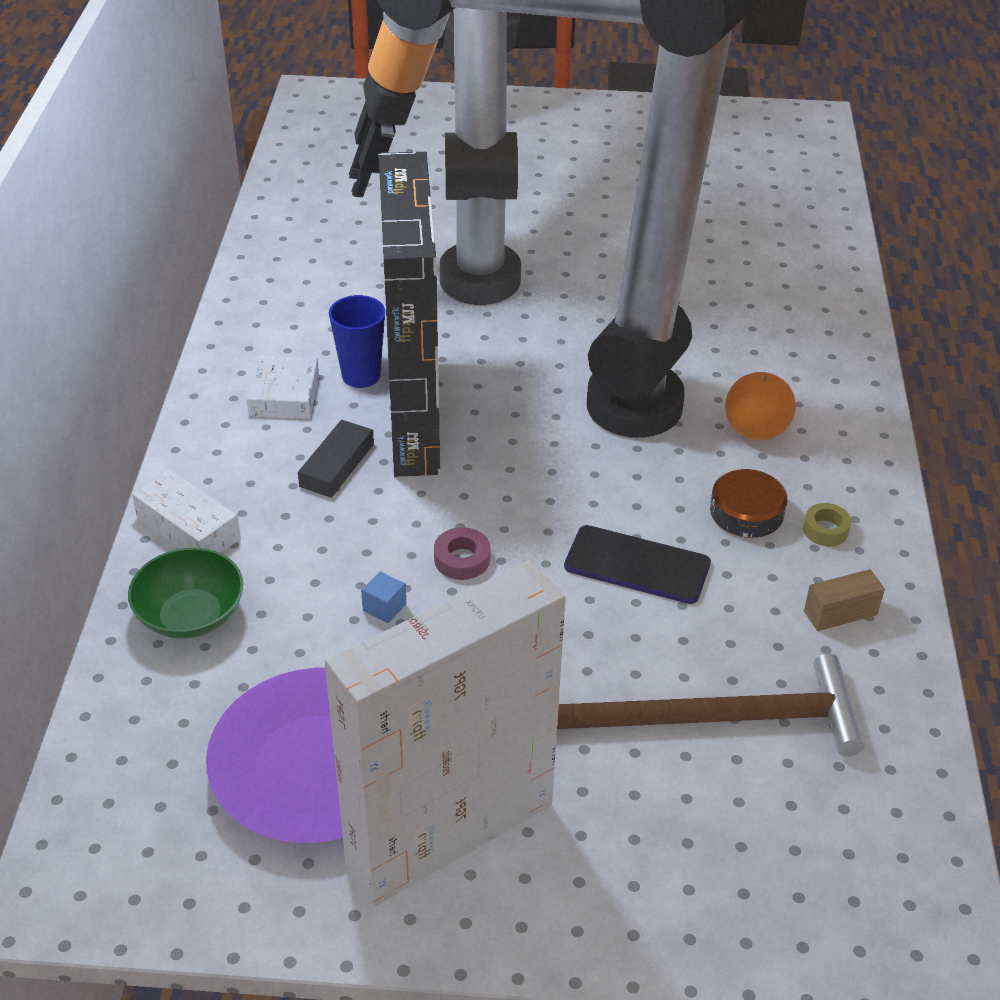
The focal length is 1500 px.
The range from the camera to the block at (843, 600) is 1.58 metres.
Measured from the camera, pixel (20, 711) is 1.69 metres away.
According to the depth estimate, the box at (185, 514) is 1.66 metres from the camera.
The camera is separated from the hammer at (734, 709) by 1.50 metres.
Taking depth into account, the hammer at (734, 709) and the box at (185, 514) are 0.63 metres apart.
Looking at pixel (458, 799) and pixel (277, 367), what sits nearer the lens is pixel (458, 799).
